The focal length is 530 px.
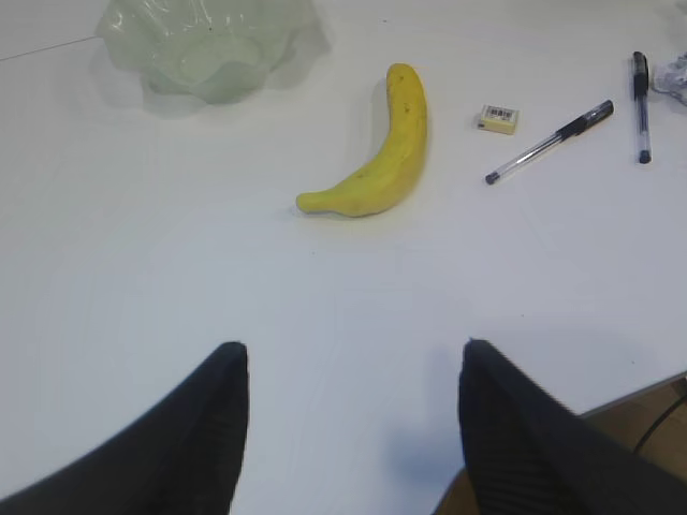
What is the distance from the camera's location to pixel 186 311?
39.2 centimetres

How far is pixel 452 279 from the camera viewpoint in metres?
0.392

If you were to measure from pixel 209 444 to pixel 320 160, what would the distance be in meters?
0.400

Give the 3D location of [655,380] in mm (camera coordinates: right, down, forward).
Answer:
(198, 90, 340)

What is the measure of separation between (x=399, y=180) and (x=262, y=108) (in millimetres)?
183

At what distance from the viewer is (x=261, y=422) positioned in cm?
33.9

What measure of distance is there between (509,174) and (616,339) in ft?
0.525

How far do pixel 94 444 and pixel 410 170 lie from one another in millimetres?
296

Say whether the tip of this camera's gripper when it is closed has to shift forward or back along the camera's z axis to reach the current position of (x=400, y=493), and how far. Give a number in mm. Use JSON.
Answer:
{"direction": "forward", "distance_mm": 189}

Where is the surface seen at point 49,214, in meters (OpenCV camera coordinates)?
(-0.253, -0.022, 0.459)

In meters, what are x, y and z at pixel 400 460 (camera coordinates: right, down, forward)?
(0.034, 0.133, 0.320)

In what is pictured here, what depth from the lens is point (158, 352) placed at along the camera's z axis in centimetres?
37.4

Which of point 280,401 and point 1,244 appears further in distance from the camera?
point 1,244

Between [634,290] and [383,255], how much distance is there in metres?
0.180

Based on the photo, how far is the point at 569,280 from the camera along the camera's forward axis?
1.266ft

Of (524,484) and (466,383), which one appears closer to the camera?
(524,484)

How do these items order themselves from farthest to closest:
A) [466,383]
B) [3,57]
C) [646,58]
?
[3,57]
[646,58]
[466,383]

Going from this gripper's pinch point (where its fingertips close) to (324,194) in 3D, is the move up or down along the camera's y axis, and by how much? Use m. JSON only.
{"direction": "up", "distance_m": 0.067}

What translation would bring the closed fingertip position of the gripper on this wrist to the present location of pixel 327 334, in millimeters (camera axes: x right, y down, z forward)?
(-14, 35, 252)

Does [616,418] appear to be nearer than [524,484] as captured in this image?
No

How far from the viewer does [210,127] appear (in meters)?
0.514

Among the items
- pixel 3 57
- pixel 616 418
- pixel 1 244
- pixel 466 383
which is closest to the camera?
pixel 466 383

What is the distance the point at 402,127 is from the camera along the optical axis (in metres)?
0.441

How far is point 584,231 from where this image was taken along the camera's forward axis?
411 millimetres

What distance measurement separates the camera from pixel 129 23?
1.937 ft

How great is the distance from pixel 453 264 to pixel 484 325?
0.177ft

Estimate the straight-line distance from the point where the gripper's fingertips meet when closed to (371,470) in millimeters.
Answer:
225
